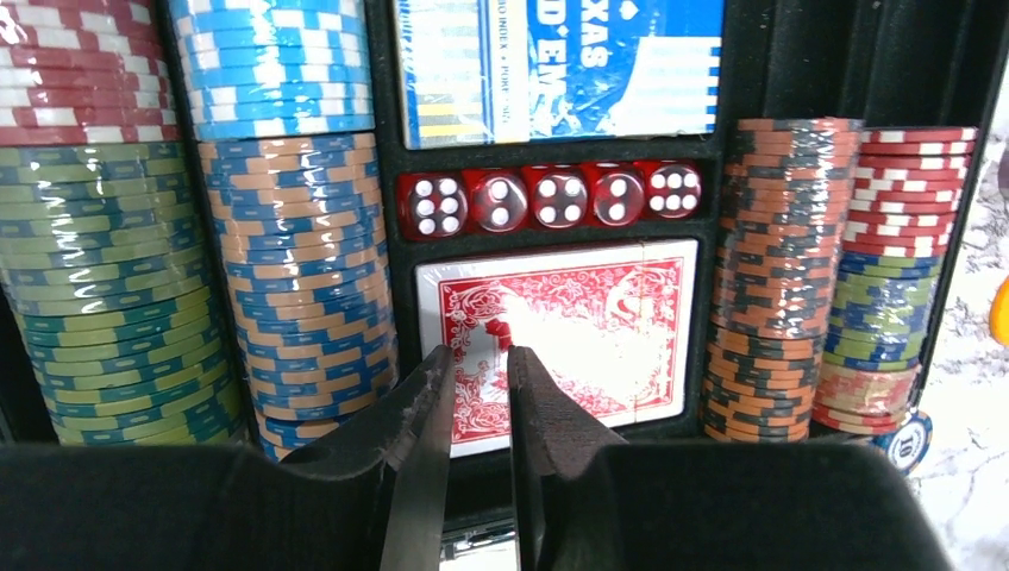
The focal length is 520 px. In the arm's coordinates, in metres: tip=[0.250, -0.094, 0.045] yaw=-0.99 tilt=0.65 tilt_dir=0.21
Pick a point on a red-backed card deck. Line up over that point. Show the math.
Red-backed card deck: at (590, 303)
Spot straight below the gripper: (478, 347)
Error right in the picture: about 0.037 m
Error up in the picture: about 0.011 m
Picture right, in the arm's axes = (cos(yaw), sin(yaw)) = (cos(-0.99), sin(-0.99)) = (0.549, -0.836)
Picture up, in the arm's axes = (-sin(yaw), cos(yaw)) = (0.836, 0.549)
Move = error right * picture right + error up * picture up = 0.037 * (0.549, -0.836) + 0.011 * (0.836, 0.549) = (0.030, -0.025) m
Target = tip + move = (0.250, -0.094) + (0.030, -0.025) = (0.280, -0.119) m
Distance to move = sqrt(0.030^2 + (-0.025)^2) = 0.039 m
Lined up before moving (within 0.02 m)? 0.039 >= 0.02, so no
